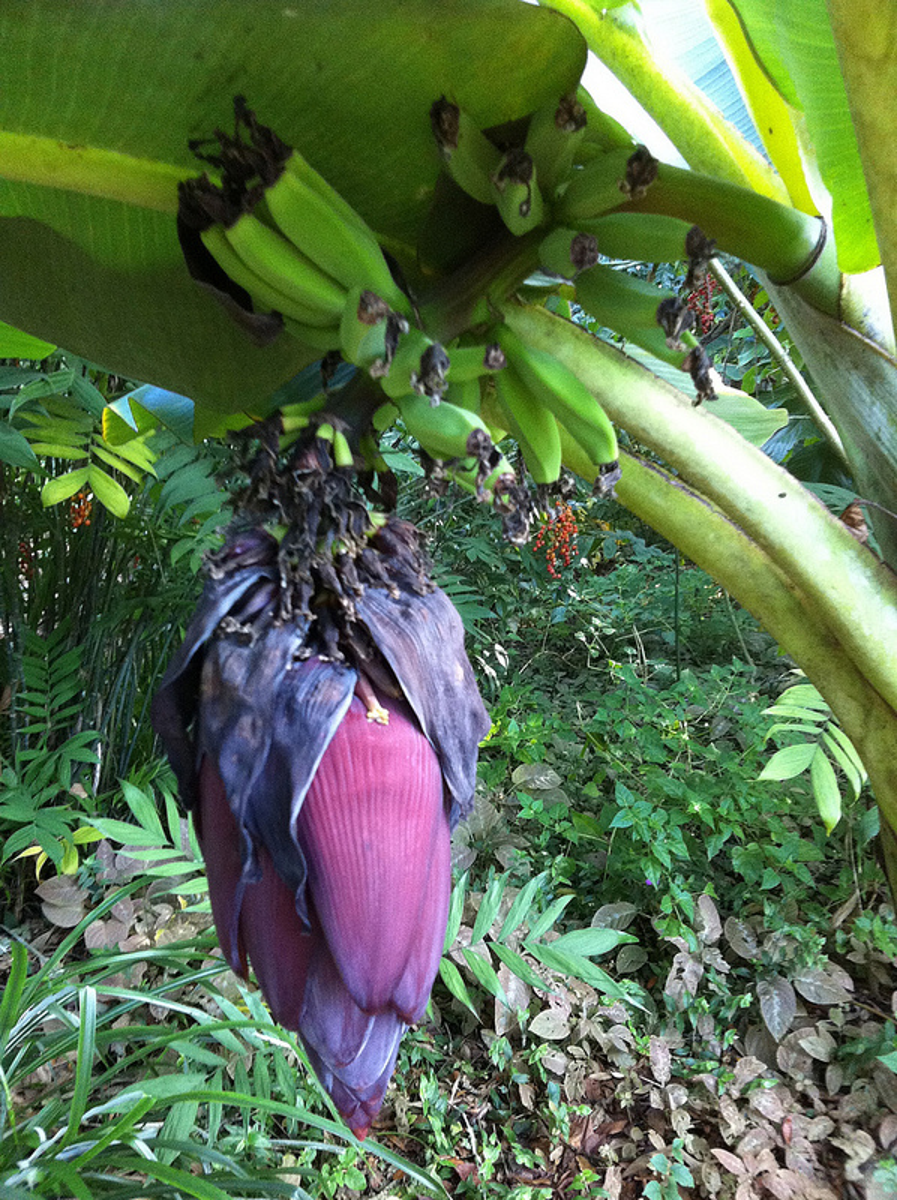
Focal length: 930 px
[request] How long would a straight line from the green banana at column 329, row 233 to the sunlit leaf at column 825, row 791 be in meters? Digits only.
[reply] 0.778
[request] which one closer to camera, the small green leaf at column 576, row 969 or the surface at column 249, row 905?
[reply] surface at column 249, row 905
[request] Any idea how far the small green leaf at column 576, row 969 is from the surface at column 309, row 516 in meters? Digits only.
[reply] 0.701
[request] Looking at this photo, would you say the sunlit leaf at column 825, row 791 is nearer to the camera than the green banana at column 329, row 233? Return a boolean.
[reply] false
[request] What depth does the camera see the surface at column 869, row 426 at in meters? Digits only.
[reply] 0.451
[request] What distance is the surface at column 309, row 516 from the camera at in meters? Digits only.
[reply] 0.341
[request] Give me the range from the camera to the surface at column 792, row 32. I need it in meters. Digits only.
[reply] 0.393
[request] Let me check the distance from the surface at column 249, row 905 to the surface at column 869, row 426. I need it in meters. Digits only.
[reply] 0.357
